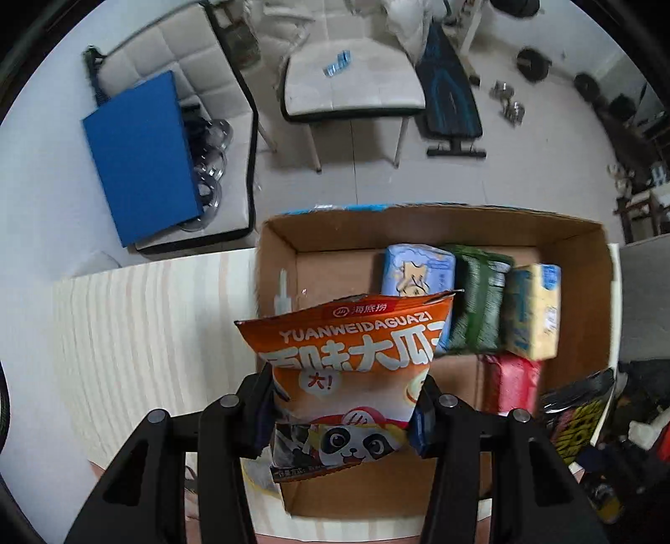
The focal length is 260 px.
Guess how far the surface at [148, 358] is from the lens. 27.8 centimetres
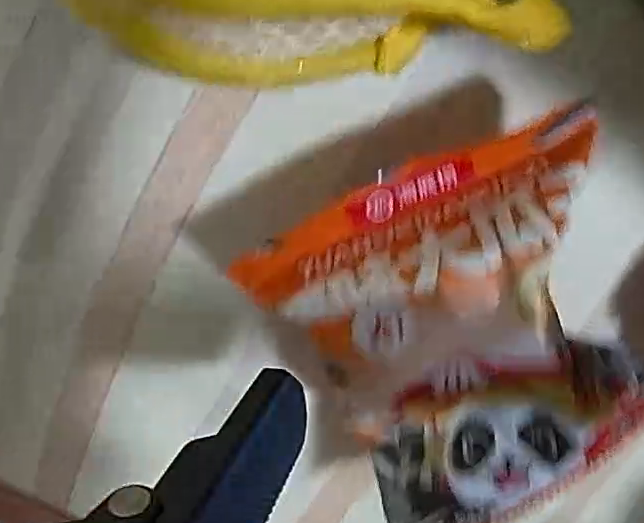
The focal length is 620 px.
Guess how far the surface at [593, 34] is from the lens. 11.3 centimetres
